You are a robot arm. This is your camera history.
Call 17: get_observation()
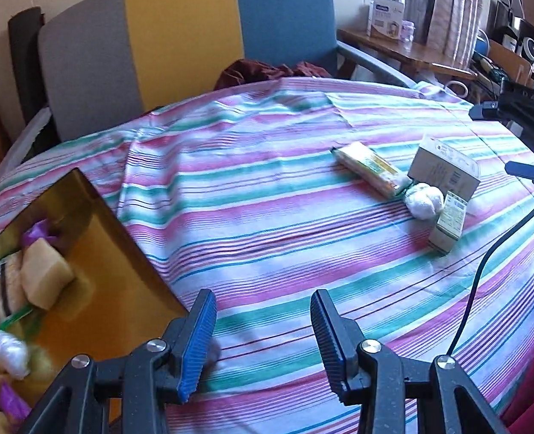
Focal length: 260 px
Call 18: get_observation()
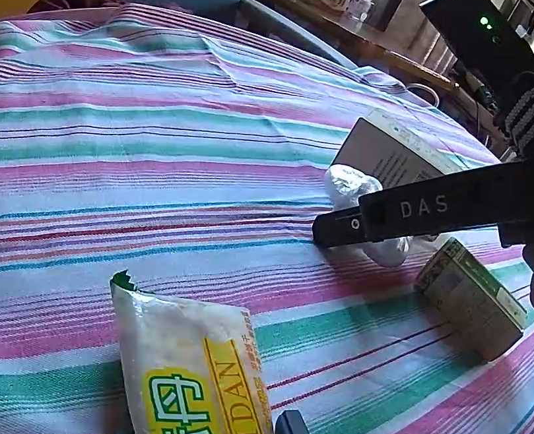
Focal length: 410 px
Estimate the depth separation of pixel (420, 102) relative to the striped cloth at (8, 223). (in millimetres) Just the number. 582
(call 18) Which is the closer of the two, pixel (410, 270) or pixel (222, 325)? pixel (222, 325)
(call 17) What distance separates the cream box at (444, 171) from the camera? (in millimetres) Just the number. 279
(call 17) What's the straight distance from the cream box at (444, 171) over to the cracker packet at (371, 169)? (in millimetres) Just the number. 104
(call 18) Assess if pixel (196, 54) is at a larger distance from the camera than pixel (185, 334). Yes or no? yes
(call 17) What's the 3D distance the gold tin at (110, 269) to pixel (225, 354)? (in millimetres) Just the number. 142
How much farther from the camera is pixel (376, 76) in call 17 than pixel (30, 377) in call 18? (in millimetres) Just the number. 605
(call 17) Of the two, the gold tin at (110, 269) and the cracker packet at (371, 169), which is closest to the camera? gold tin
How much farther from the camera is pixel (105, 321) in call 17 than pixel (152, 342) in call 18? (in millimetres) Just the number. 87
